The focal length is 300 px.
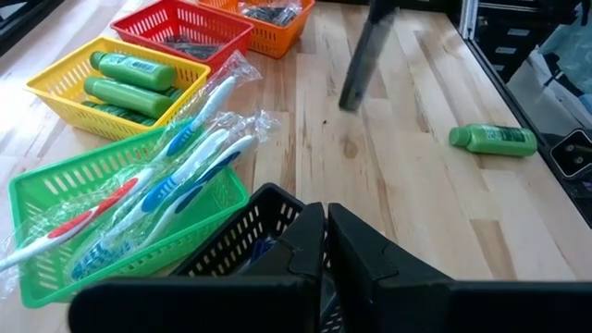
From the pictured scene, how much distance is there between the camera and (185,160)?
0.26m

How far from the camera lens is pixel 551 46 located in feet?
7.21

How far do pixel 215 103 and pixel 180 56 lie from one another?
13.3 centimetres

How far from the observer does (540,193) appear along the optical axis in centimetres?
34.7

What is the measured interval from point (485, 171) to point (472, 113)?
113 millimetres

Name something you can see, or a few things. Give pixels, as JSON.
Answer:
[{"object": "dark comb", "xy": [364, 55]}]

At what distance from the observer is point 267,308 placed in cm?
3.5

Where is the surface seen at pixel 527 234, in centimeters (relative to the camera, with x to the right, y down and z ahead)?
(24.2, 6.8, 31.1)

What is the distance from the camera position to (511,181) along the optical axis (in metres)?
0.36

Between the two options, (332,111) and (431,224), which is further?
(332,111)

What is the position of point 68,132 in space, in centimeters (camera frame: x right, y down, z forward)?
(-26.5, -4.2, 34.3)

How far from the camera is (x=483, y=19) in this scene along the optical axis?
65.4cm

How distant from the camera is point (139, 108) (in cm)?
32.3

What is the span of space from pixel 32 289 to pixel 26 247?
0.092 ft

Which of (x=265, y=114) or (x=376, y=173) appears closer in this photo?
(x=376, y=173)

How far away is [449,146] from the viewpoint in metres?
0.39

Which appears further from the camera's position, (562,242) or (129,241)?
(562,242)

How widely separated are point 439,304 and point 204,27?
50.7 cm
